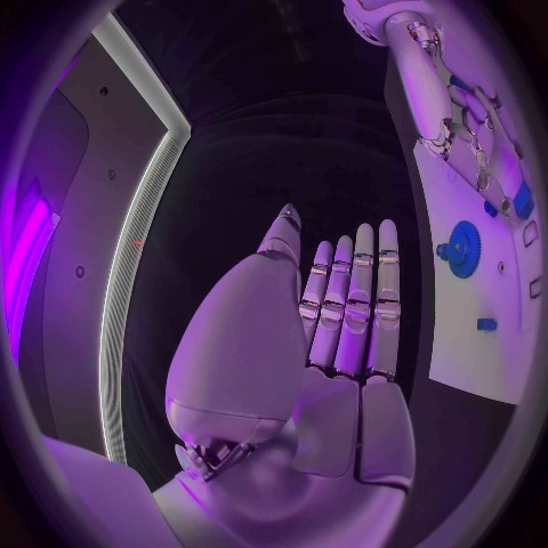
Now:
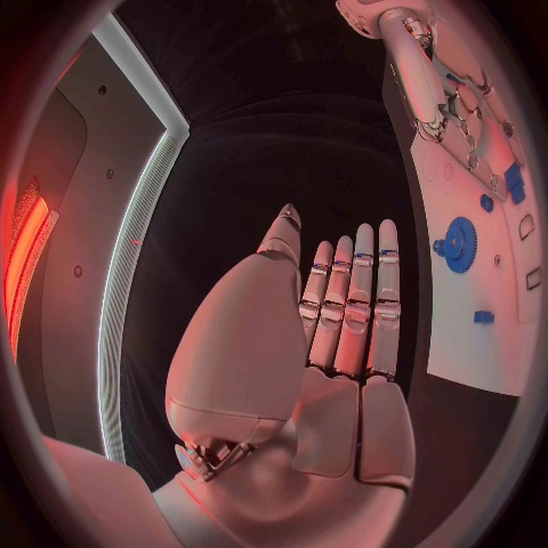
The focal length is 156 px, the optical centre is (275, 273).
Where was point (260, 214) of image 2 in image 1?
[262, 215]
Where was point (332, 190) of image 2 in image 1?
[334, 191]
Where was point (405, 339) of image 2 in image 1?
[407, 342]
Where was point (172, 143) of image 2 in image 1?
[174, 144]
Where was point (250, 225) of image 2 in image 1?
[251, 226]
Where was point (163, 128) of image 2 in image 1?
[165, 129]
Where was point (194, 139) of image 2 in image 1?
[196, 140]
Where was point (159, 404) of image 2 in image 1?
[159, 404]
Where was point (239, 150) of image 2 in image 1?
[240, 151]
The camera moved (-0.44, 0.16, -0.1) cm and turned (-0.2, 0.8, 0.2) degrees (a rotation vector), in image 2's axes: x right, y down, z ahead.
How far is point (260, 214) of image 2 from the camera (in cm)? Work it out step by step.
Same point in image 1: (262, 215)
Lens distortion: too large to triangulate
Estimated depth ≈ 66.6 cm
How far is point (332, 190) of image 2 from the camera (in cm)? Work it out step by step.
Same point in image 1: (334, 191)
Lens distortion: too large to triangulate
Estimated depth ≈ 58.8 cm
